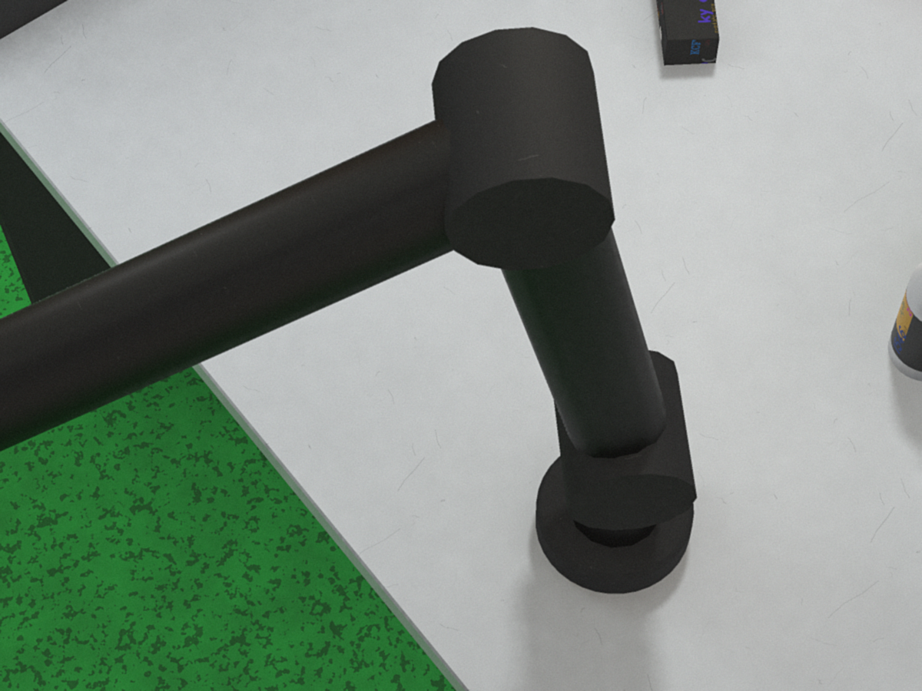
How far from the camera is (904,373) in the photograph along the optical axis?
5.446 ft

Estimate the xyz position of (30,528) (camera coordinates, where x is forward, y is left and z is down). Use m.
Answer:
(2.265, 0.484, 0.206)

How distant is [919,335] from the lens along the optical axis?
5.264 ft

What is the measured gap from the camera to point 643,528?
1.536 m

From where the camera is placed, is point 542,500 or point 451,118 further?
point 542,500

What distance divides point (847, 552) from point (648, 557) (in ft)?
0.539

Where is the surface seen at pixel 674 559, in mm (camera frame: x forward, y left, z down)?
(1556, -165, 165)

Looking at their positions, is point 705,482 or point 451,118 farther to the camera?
point 705,482

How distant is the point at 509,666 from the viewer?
1.543 m

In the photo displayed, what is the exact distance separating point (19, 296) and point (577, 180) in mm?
1459

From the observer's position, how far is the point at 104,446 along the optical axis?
231.4 centimetres

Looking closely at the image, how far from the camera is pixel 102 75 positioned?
5.988ft

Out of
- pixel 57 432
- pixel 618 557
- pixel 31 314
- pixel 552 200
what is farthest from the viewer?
pixel 57 432

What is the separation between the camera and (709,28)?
179.5cm

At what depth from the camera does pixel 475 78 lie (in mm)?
1114

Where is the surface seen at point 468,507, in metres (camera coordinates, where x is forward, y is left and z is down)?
(1.609, -0.006, 0.129)

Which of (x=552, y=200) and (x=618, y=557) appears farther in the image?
(x=618, y=557)

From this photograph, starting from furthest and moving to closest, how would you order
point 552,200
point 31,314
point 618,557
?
1. point 618,557
2. point 31,314
3. point 552,200

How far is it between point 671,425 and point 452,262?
349 mm

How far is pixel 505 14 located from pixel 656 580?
0.576m

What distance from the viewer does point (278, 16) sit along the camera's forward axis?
185.5 cm

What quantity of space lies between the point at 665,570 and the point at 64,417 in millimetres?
559

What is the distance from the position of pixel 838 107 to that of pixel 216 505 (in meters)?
0.872
